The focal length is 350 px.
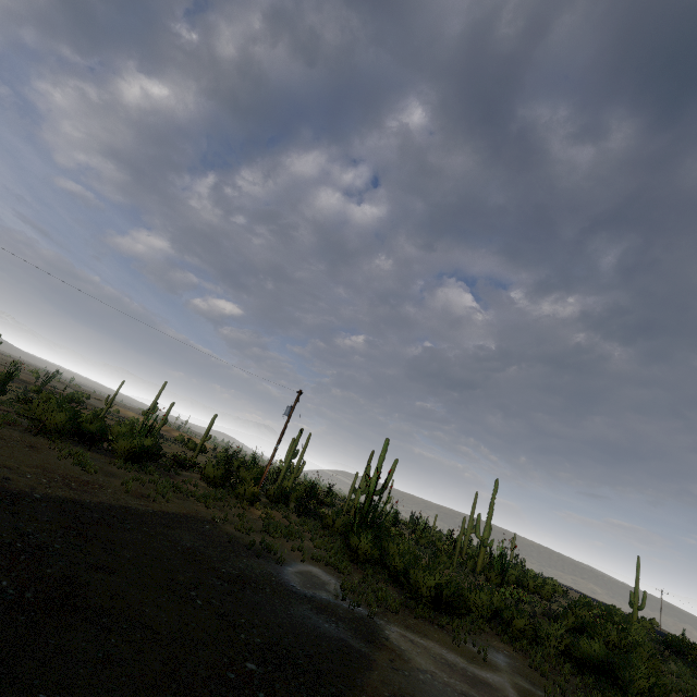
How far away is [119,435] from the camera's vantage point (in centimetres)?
2075

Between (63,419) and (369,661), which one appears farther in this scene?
(63,419)

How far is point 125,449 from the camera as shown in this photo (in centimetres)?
1841

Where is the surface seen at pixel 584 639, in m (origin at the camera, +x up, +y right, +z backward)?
(-13.06, 10.57, -15.62)

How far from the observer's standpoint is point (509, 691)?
31.7 feet

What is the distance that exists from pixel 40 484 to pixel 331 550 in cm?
1364

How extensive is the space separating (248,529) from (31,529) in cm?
970

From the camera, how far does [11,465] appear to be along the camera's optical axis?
36.7ft

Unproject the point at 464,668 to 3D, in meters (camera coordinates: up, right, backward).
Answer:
(-9.17, 3.33, -10.00)

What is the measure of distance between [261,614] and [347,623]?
2.98 meters

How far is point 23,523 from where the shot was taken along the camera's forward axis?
736 cm

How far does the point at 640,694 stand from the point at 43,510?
731 inches

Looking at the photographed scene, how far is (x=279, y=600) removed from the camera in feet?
30.1

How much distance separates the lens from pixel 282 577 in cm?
1123

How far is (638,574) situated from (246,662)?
51817 millimetres

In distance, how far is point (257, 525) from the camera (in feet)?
58.6

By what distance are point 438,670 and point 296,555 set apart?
756 centimetres

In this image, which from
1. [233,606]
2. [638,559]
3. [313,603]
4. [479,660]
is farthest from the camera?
[638,559]

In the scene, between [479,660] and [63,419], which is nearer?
[479,660]

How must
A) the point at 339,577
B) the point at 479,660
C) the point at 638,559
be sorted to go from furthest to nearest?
the point at 638,559
the point at 339,577
the point at 479,660

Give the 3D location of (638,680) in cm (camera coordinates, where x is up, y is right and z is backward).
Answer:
(-1253, 1096, -1316)

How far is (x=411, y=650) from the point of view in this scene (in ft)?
31.7

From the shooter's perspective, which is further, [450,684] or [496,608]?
[496,608]
